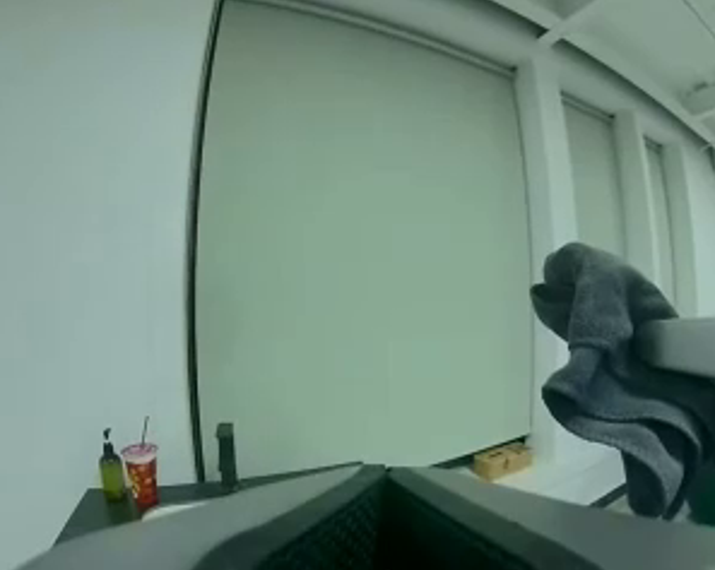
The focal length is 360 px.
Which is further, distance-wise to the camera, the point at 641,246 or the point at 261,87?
the point at 641,246

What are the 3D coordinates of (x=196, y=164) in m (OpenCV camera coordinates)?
(-0.534, -0.399, 1.119)

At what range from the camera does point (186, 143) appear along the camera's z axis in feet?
3.239

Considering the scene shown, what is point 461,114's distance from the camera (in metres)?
1.550

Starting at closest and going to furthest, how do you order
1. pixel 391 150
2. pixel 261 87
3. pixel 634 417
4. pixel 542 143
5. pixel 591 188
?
pixel 634 417, pixel 261 87, pixel 391 150, pixel 542 143, pixel 591 188

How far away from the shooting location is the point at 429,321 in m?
1.436

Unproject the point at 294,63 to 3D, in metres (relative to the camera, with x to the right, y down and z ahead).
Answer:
(-0.249, -0.864, 1.281)

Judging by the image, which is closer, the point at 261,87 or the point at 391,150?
the point at 261,87

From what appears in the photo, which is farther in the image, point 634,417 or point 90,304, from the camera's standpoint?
point 90,304

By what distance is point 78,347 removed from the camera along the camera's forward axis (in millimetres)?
846

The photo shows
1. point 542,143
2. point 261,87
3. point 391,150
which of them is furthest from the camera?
point 542,143

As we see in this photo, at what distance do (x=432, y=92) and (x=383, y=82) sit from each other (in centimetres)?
23.9

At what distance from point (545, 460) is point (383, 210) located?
1.396 meters

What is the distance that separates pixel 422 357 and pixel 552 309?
48.62 inches

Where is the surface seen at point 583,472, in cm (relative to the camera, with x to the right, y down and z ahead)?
(112.8, 94.4, 149.9)

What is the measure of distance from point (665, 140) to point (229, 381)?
3383 millimetres

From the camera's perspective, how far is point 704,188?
90.43 inches

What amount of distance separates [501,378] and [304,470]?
953 millimetres

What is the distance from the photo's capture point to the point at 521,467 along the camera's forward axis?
56.52 inches

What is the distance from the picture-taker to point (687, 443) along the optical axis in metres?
0.130

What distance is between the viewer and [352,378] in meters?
1.320

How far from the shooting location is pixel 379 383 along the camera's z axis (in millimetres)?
1355

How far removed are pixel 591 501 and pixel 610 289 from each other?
207.9 centimetres
